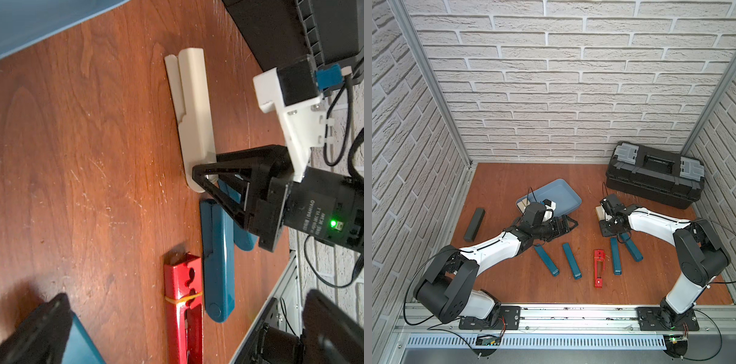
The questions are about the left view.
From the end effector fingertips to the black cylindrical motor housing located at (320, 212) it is 0.14 m.
